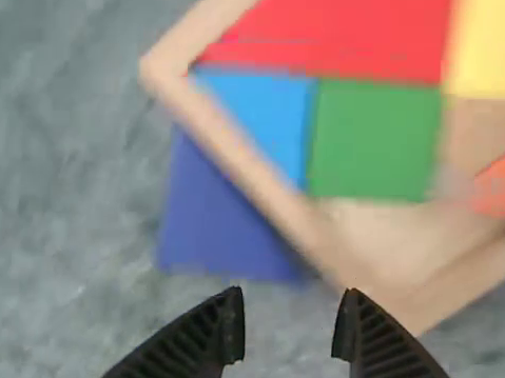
- With x growing to the right, is centre_x minus the green square's x less than zero?
1) no
2) yes
- 2)
- If something struck the green square on its right as seen in the photo, would the green square move toward the middle or the edge of the frame?
1) the middle
2) the edge
- 1)
